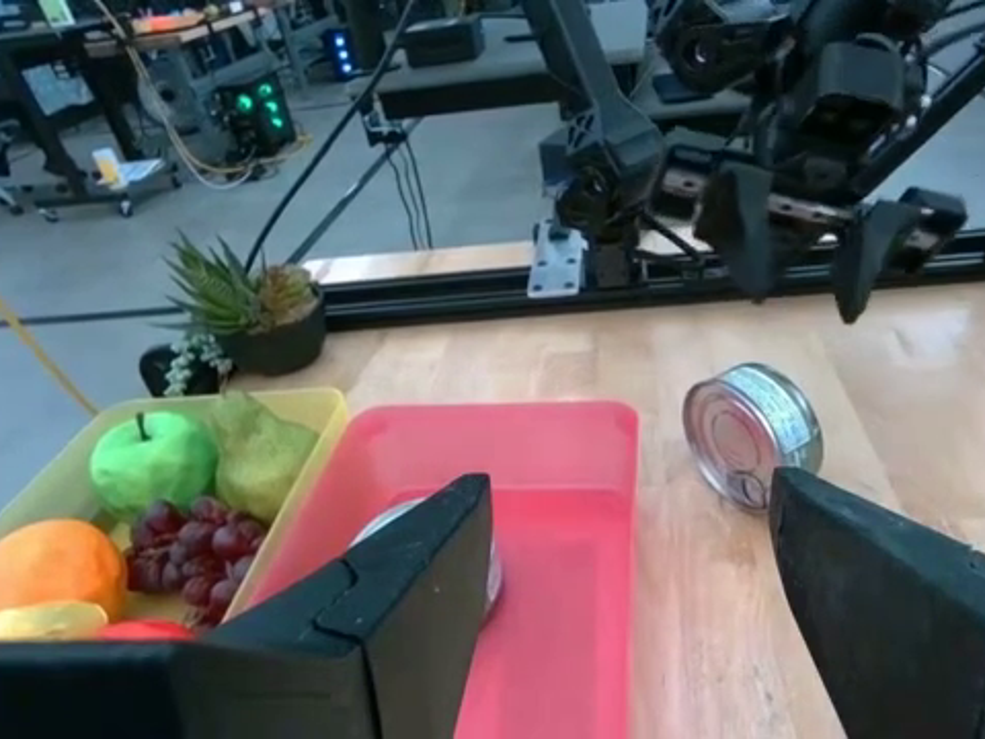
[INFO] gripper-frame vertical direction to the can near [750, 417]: down
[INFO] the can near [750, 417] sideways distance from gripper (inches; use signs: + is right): 4
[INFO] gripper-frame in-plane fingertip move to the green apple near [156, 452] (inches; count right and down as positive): (-11, 5)
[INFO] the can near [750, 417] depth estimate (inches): 15
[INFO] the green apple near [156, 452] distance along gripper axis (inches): 11
